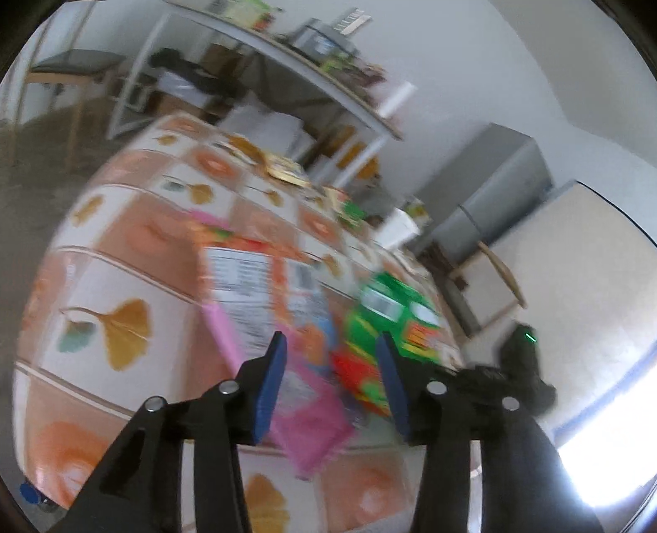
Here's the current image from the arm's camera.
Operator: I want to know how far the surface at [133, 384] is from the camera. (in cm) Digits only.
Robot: 11.1
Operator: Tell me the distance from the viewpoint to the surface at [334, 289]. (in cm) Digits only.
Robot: 34.7
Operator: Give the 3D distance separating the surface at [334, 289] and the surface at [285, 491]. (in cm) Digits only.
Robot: 25.8
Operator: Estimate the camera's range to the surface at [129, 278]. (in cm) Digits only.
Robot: 15.4
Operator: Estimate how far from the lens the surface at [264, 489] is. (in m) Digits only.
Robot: 0.117
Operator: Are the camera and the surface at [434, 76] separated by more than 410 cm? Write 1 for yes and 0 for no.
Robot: 0
